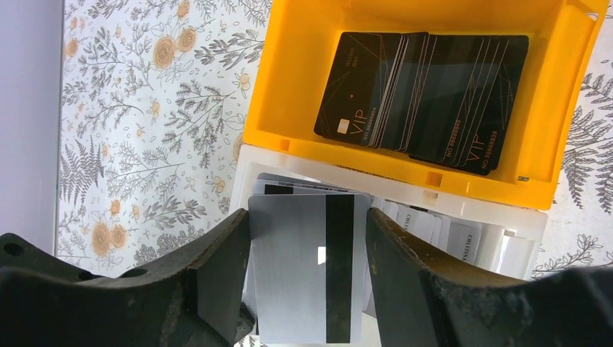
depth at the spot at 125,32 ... 0.412 m
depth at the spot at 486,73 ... 0.200 m
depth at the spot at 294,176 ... 0.191 m
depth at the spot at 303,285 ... 0.147 m
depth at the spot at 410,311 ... 0.081 m
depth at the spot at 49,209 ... 0.533 m
